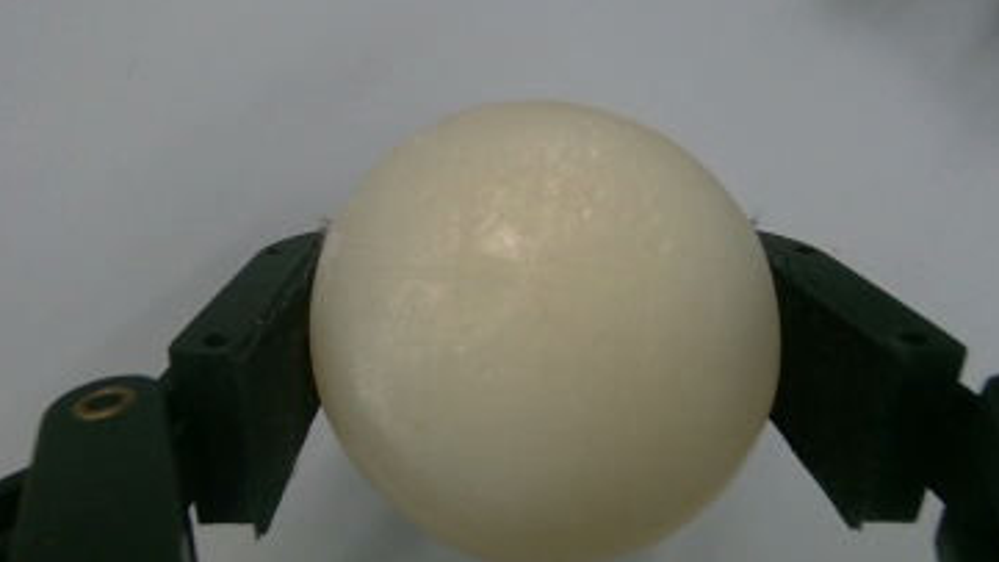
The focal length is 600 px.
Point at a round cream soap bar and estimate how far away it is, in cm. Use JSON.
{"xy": [546, 325], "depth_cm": 6.6}
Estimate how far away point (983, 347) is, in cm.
15.7
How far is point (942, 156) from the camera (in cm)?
18.3
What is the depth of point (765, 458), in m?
0.145
